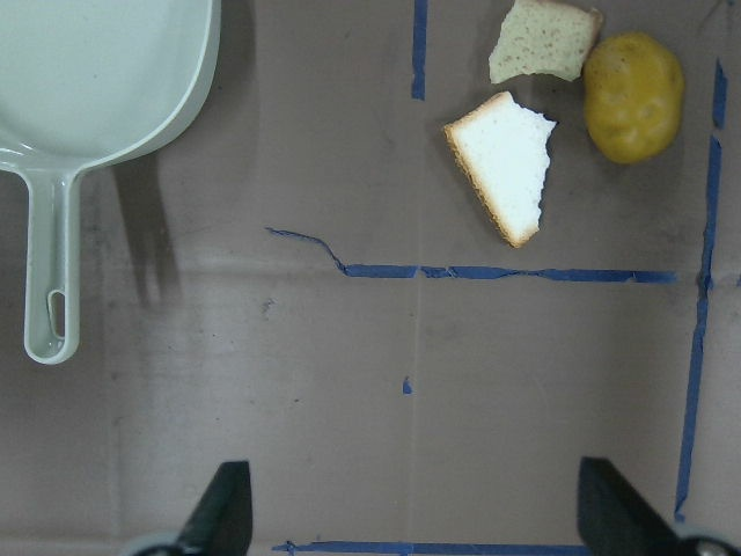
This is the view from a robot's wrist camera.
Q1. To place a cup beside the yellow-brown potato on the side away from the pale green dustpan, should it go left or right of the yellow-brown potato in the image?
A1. Right

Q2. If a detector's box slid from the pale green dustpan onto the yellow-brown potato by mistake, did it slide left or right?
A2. Right

